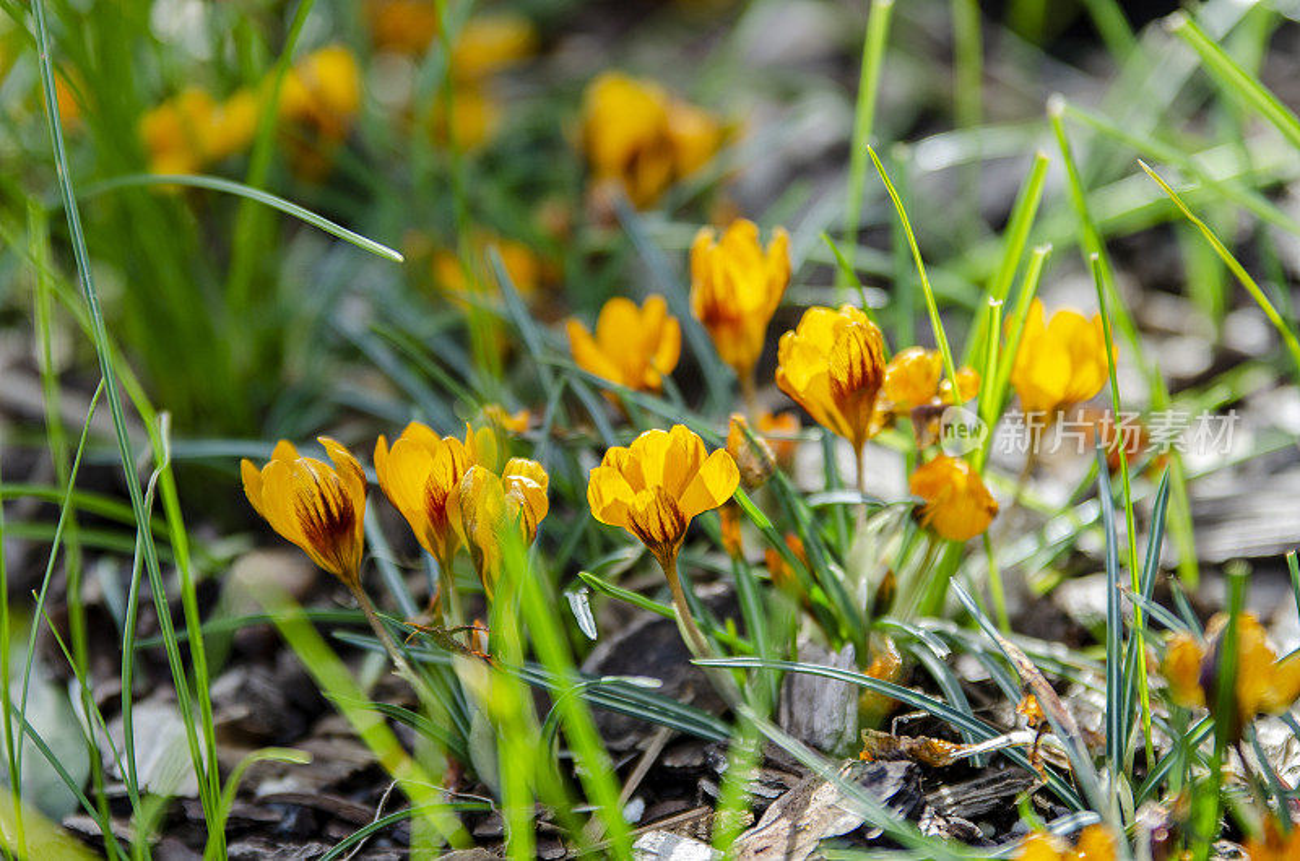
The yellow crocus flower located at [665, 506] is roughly 2.9 cm across.
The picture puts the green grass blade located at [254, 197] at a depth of 34.4 cm.
